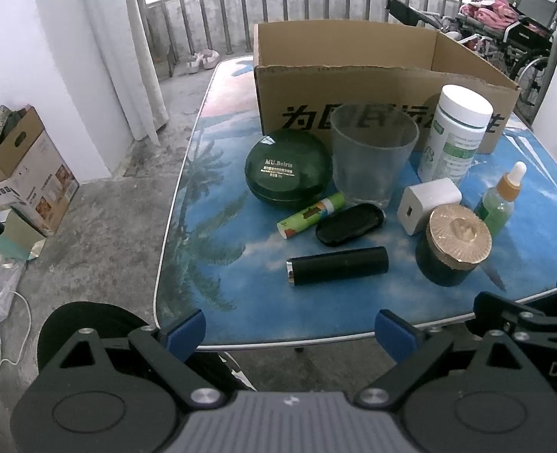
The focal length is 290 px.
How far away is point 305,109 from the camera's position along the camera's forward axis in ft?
0.874

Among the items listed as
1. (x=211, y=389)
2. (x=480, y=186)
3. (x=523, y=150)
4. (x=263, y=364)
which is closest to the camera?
(x=211, y=389)

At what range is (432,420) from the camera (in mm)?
43

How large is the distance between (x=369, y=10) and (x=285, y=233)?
7.563 feet

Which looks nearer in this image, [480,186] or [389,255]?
[389,255]

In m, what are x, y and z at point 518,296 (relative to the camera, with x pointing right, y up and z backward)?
(0.228, -0.061, -0.197)

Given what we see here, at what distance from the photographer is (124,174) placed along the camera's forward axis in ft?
4.006

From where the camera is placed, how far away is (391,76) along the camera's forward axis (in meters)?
0.234

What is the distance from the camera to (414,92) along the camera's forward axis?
247 mm

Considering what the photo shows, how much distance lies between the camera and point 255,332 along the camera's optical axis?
0.690ft

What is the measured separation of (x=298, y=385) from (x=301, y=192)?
62.3 centimetres

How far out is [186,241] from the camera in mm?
268

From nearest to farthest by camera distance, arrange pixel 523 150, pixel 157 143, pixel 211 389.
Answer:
pixel 211 389 → pixel 523 150 → pixel 157 143

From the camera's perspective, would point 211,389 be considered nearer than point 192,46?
Yes

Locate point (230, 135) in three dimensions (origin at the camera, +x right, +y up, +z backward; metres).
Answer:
(-0.065, 0.123, -0.371)

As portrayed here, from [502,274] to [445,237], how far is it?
0.315ft

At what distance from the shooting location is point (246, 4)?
174.4 centimetres

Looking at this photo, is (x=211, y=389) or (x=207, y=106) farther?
(x=207, y=106)

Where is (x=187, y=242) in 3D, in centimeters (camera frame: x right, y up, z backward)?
(-8.7, -1.4, -26.7)

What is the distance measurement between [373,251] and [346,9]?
2.300 metres

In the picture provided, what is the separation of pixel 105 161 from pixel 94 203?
203mm

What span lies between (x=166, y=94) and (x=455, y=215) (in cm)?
194.8

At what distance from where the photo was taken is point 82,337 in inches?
2.95
